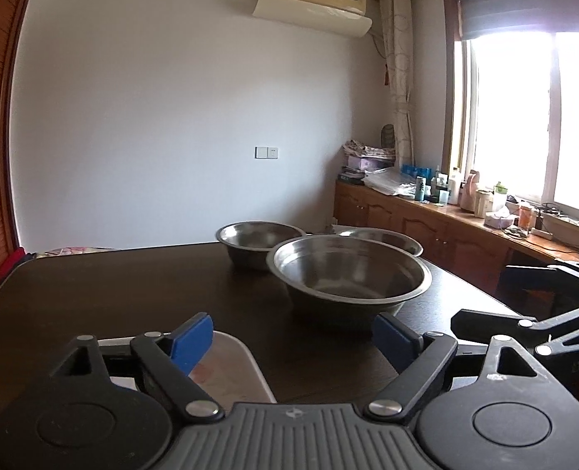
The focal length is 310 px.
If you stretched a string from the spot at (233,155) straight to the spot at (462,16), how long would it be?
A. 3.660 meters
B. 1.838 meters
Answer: B
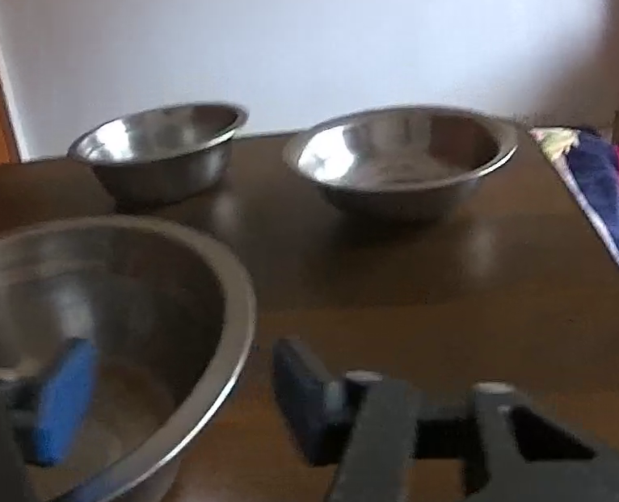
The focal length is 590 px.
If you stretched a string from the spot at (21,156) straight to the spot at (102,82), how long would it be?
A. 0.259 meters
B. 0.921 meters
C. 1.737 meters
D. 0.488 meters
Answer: D
